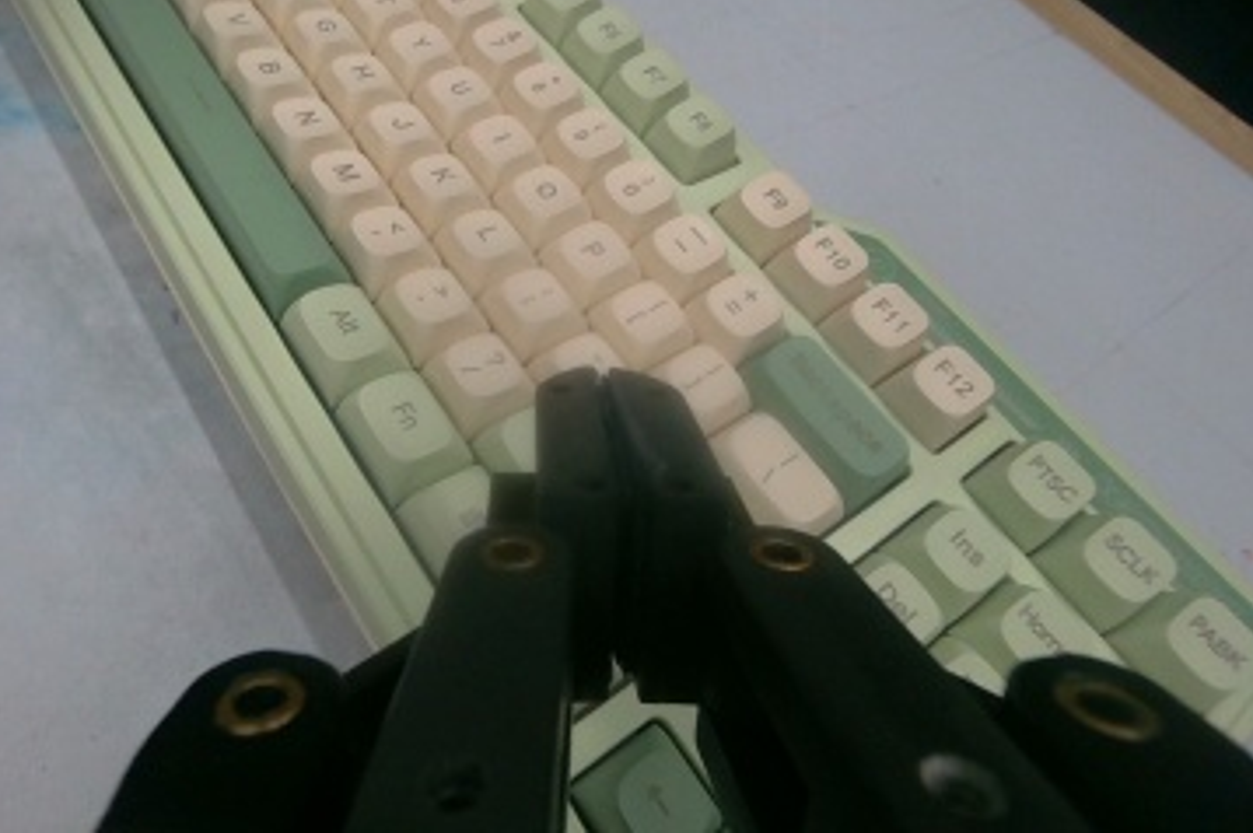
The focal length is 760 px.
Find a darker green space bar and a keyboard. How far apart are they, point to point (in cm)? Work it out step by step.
Darker green space bar: pixel (271, 232), depth ≈ 15.5 cm
Keyboard: pixel (456, 204), depth ≈ 16.7 cm
Offset in the image plane ≈ 3.8 cm
Depth offset = 16.7 − 15.5 = 1.2 cm
Straight-line distance = √(offset in the image plane² + depth offset²) = √(3.8² + 1.2²) = 4.0 cm
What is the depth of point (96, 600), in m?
0.138
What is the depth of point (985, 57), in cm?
31.7
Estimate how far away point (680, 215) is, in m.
0.178
